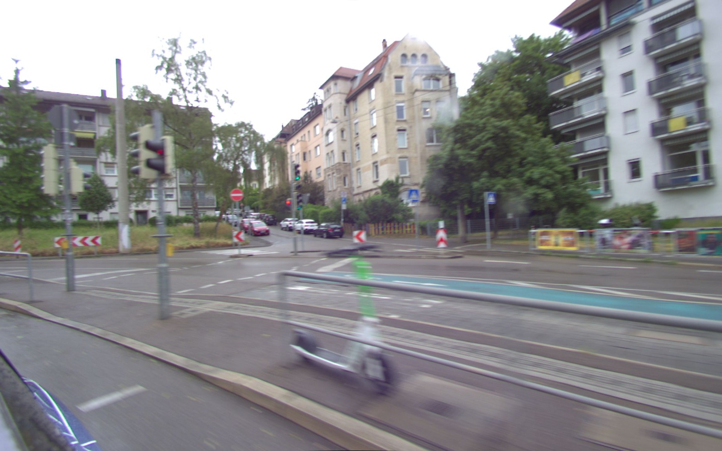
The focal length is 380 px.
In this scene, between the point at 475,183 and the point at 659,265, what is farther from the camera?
the point at 475,183

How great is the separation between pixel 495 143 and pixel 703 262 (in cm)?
1202

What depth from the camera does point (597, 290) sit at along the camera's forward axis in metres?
8.17

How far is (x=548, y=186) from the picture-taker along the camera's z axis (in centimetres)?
2131

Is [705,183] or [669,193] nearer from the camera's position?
[705,183]

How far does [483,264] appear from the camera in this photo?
43.9ft

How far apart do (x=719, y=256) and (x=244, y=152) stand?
29391 millimetres

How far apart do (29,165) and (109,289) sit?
24849mm

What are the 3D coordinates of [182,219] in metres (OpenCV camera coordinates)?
(-19.64, -0.50, 42.50)

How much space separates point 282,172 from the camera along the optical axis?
3394 centimetres

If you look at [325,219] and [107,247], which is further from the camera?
[325,219]

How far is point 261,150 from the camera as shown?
3121 cm

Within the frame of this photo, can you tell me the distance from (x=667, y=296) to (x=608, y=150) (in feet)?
82.5

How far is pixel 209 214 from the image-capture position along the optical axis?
4822 centimetres

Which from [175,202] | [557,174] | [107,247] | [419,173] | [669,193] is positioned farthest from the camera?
[175,202]

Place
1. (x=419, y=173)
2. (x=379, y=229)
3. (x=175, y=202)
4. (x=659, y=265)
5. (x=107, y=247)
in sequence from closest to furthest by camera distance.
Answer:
(x=659, y=265) < (x=107, y=247) < (x=379, y=229) < (x=419, y=173) < (x=175, y=202)

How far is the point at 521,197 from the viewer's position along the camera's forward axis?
21.0 meters

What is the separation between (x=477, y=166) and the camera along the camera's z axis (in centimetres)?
2233

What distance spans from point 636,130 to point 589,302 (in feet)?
85.7

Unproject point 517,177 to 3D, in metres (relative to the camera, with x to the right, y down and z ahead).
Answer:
(9.49, -2.64, 22.02)

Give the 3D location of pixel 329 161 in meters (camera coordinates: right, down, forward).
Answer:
(-3.62, -8.47, 52.32)

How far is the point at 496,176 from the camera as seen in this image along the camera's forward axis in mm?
25076

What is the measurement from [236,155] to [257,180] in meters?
4.12
